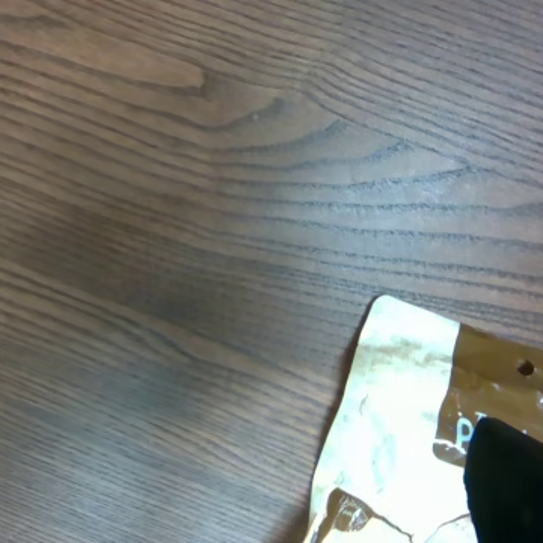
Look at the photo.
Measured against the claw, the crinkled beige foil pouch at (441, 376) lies right.
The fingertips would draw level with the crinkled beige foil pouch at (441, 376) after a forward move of 12.7 cm.
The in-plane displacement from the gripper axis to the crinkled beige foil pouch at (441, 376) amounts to 12.1 cm to the right and 8.3 cm down.
